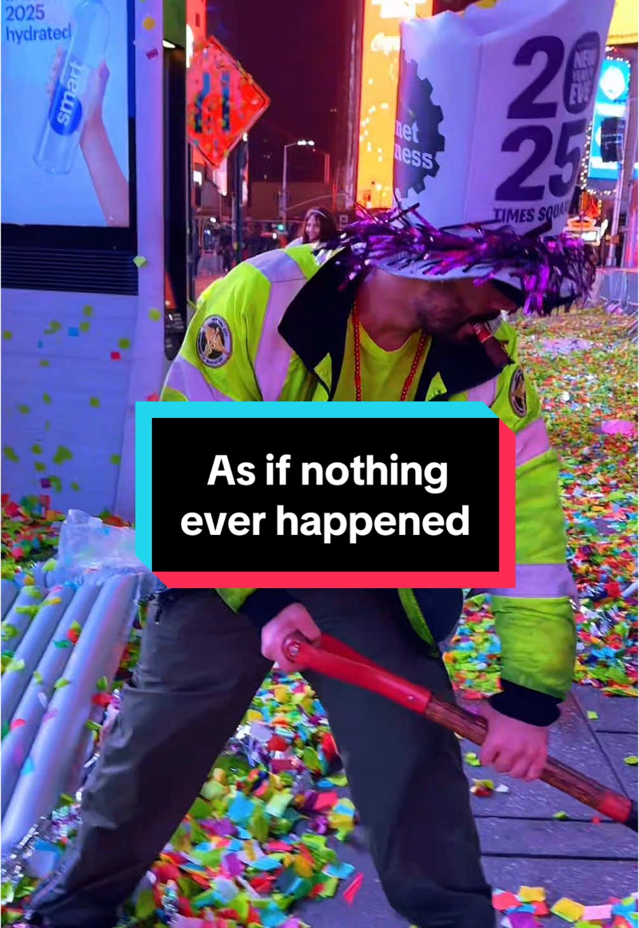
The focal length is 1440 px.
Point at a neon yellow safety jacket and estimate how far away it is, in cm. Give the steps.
Pixel: (306, 361)
Edge pixels: (231, 272), (573, 665)
Apparent span = √((573 − 231)² + (665 − 272)²) = 521 px
Real span ≈ 85.9 cm
Distance from the camera = focal length × real span / apparent span = 1440 × 85.9 / 521 = 237.4 cm
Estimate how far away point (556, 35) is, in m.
2.210
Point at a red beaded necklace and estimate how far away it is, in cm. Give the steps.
Pixel: (358, 360)
Edge pixels: (353, 345), (414, 376)
Apparent span = √((414 − 353)² + (376 − 345)²) = 68 px
Real span ≈ 11.5 cm
Distance from the camera = focal length × real span / apparent span = 1440 × 11.5 / 68 = 243.5 cm
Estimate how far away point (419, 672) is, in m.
2.340
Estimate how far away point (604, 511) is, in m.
4.050
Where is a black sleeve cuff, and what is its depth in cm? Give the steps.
Pixel: (526, 704)
Edge pixels: (491, 696), (558, 714)
Apparent span = √((558 − 491)² + (714 − 696)²) = 69 px
Real span ≈ 11.3 cm
Distance from the camera = focal length × real span / apparent span = 1440 × 11.3 / 69 = 235.8 cm
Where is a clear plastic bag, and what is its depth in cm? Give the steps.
Pixel: (98, 549)
Edge pixels: (60, 533), (161, 585)
Apparent span = √((161 − 60)² + (585 − 533)²) = 114 px
Real span ≈ 28.1 cm
Distance from the camera = focal length × real span / apparent span = 1440 × 28.1 / 114 = 354.9 cm
